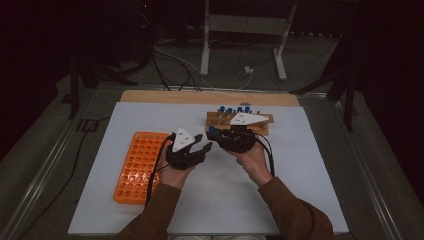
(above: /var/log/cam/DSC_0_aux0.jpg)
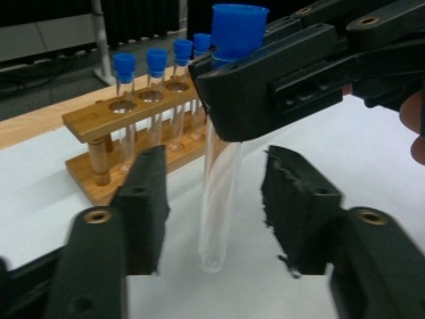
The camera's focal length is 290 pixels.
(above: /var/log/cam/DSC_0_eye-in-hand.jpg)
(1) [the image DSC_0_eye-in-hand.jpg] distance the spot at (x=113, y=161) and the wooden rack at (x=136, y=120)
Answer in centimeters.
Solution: Roughly 7.4 cm in a straight line.
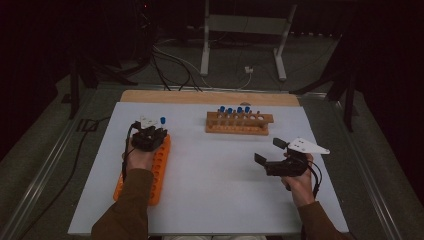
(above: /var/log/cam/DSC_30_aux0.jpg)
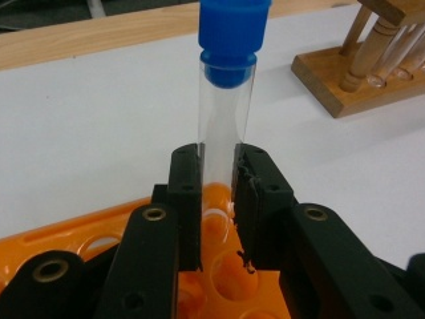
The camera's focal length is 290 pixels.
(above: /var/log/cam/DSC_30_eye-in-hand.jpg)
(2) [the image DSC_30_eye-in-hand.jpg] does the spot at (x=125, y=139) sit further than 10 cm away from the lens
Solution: yes
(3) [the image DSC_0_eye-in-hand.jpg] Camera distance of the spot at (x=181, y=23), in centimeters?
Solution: 263.2 cm, roughly.
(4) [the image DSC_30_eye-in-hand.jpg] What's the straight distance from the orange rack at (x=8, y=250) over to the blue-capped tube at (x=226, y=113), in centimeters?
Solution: Straight line: 9.9 cm.
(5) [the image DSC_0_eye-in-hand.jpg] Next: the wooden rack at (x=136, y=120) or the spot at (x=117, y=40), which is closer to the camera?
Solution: The closer one is the wooden rack at (x=136, y=120).
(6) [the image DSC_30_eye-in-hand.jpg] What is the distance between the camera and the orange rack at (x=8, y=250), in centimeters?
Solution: Approximately 10.4 cm.
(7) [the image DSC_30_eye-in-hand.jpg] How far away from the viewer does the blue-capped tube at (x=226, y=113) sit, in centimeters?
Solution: Somewhere near 7.4 cm.
